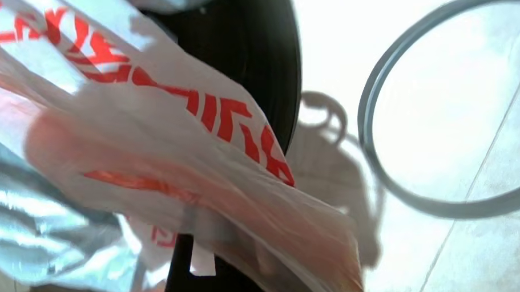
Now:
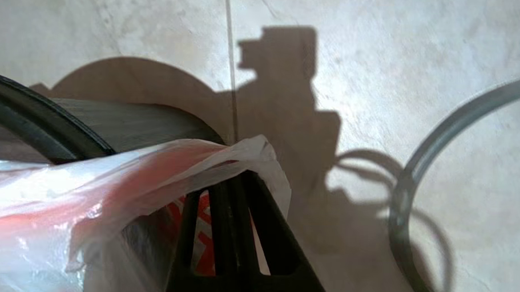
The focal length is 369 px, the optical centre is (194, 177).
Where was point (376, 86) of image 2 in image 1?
out of view
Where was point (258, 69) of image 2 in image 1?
out of view
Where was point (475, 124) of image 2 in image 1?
[454, 19]
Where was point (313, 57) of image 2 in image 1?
out of view
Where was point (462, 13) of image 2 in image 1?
out of view
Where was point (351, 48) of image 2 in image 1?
out of view
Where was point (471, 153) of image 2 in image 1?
[443, 44]
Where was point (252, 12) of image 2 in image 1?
out of view
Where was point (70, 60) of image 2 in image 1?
out of view
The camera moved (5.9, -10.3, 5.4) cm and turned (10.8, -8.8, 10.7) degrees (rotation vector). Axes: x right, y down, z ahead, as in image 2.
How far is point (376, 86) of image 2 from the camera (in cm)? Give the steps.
In image 1: out of view, so can't triangulate
Depth: about 32.1 cm
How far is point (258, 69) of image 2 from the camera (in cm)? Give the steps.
In image 1: out of view, so can't triangulate
Depth: about 34.2 cm
